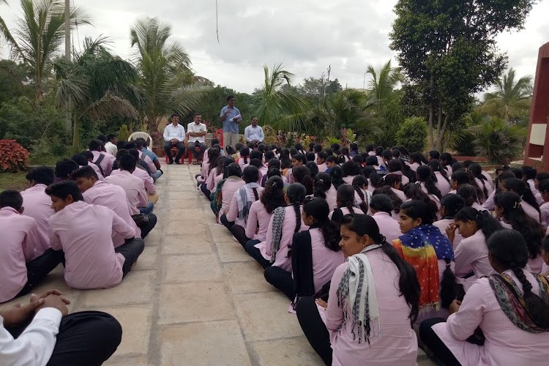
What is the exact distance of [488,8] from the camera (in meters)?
12.0

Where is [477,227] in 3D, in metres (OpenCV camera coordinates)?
(1.58, 0.35, 3.35)

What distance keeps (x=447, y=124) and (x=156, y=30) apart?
11814 mm

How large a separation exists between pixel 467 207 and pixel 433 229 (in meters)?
0.42

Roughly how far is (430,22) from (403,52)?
4.03 feet

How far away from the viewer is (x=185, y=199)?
27.4 ft

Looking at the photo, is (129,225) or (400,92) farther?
(400,92)

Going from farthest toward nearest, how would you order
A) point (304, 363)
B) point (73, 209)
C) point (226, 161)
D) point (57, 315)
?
point (226, 161), point (73, 209), point (304, 363), point (57, 315)

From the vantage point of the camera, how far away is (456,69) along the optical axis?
39.0 feet

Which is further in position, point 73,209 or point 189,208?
point 189,208

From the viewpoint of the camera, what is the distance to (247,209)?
5.33m

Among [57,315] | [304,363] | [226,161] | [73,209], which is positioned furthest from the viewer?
[226,161]

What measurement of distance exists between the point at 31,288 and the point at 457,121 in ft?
43.8

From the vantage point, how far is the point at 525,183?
5.26 meters

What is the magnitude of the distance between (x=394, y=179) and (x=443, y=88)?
8.15 m

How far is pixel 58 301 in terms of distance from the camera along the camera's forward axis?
232 cm

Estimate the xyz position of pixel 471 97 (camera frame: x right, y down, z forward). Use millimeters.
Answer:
(5822, -2526, 12711)

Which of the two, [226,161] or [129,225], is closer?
[129,225]

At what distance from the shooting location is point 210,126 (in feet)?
67.9

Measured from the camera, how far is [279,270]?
4004 mm

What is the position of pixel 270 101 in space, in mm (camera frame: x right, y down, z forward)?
(-144, -2921, 15359)

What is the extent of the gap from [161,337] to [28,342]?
147cm

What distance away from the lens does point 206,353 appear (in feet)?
10.1
